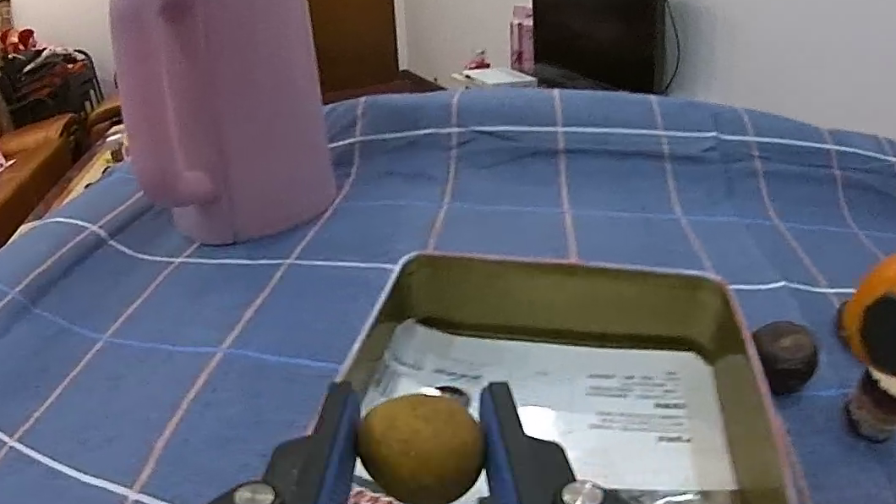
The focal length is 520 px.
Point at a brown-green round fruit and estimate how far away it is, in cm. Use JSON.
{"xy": [423, 453], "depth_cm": 10.0}
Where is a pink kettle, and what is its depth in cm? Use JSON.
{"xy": [222, 88], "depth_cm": 31.0}
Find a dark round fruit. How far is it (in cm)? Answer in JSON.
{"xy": [784, 358], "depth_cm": 19.3}
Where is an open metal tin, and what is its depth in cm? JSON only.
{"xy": [560, 287], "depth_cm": 22.6}
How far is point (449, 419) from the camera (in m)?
0.106
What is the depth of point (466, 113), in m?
0.435
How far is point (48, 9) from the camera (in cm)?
298.0
